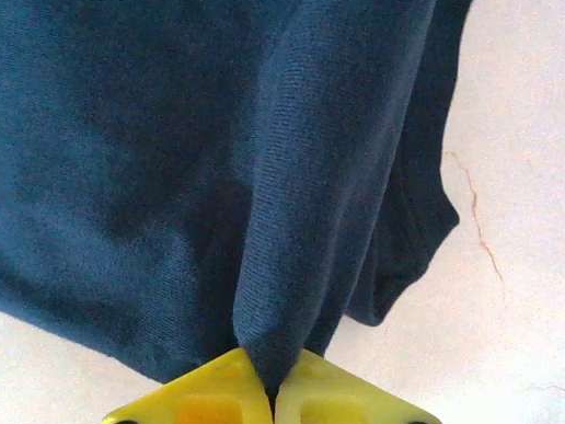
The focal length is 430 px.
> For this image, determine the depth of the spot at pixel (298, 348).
The depth of the spot at pixel (298, 348) is 8.4cm.
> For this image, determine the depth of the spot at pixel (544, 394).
The depth of the spot at pixel (544, 394) is 23.5cm.
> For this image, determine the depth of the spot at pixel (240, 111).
The depth of the spot at pixel (240, 111) is 17.2cm.
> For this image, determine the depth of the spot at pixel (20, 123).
The depth of the spot at pixel (20, 123) is 15.6cm.
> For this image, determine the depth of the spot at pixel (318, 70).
The depth of the spot at pixel (318, 70) is 7.5cm.
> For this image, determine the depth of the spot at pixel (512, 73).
The depth of the spot at pixel (512, 73) is 22.4cm.
